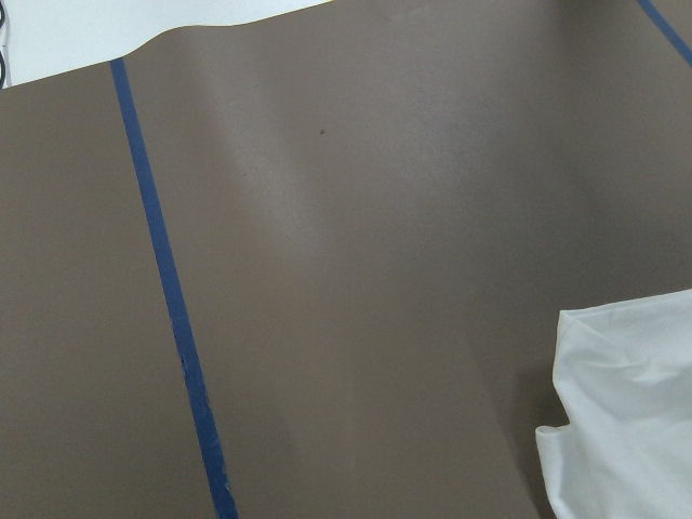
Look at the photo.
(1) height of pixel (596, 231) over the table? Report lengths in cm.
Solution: 0cm
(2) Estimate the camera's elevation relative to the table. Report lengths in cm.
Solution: 28cm
